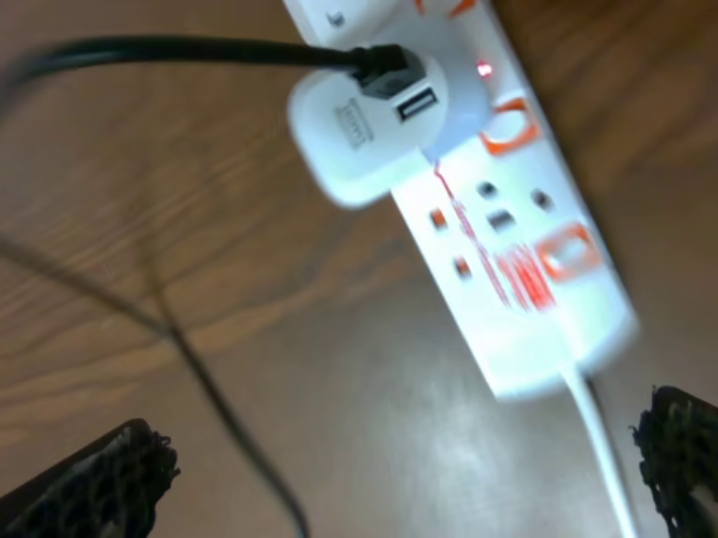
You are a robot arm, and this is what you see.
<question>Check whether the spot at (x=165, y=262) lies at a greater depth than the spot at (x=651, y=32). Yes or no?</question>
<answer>yes</answer>
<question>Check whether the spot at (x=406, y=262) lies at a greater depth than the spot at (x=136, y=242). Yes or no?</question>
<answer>no</answer>
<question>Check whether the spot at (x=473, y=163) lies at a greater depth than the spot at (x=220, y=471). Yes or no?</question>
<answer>no</answer>
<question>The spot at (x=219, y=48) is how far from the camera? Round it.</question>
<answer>0.09 metres</answer>
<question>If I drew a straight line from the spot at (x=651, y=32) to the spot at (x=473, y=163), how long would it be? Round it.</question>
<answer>0.09 metres</answer>
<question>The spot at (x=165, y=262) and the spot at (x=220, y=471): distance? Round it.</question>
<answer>0.13 metres</answer>
